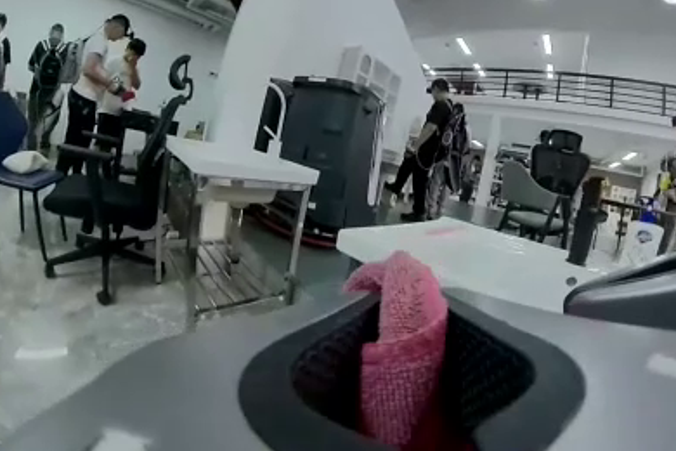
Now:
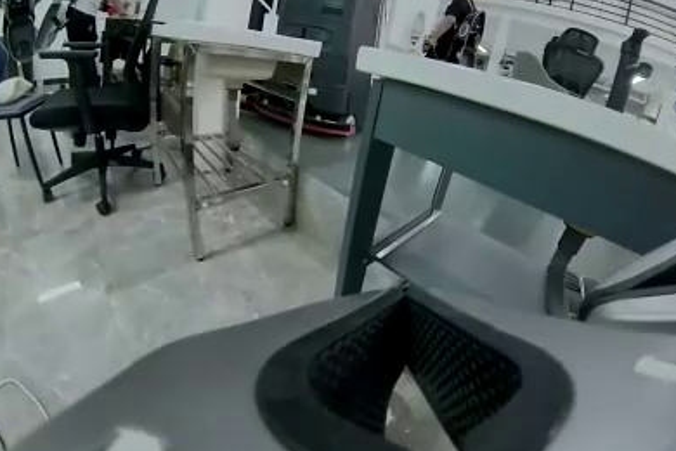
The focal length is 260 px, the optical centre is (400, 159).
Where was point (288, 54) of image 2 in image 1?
[288, 183]
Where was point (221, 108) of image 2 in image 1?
[224, 220]
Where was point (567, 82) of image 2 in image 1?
[557, 182]
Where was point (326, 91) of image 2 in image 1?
[324, 205]
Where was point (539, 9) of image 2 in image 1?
[527, 104]
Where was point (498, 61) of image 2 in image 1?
[493, 158]
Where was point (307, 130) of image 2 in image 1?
[305, 244]
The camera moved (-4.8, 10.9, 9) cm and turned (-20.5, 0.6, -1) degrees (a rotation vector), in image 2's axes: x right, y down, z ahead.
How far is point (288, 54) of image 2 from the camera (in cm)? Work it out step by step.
Match in image 1: (288, 183)
Lens distortion: too large to triangulate
Depth by eye ≈ 80.7 cm
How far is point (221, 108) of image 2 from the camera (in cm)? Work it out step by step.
Match in image 1: (224, 220)
Lens distortion: too large to triangulate
Depth by eye ≈ 127.2 cm
